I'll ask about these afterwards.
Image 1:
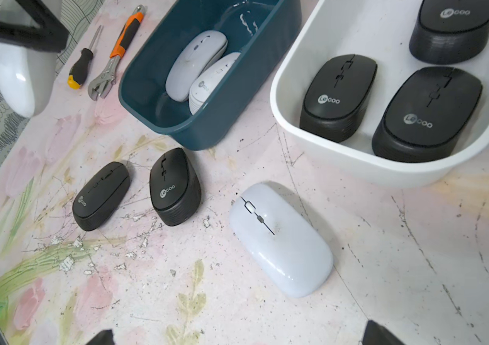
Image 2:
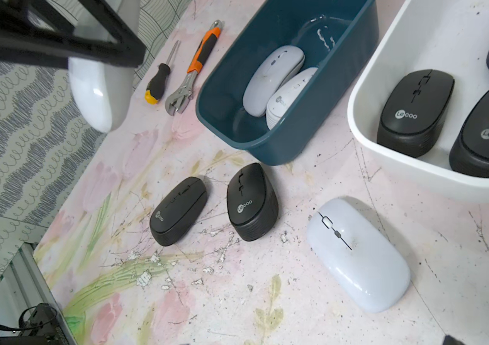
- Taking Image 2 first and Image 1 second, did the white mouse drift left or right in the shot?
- left
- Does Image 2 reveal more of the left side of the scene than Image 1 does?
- yes
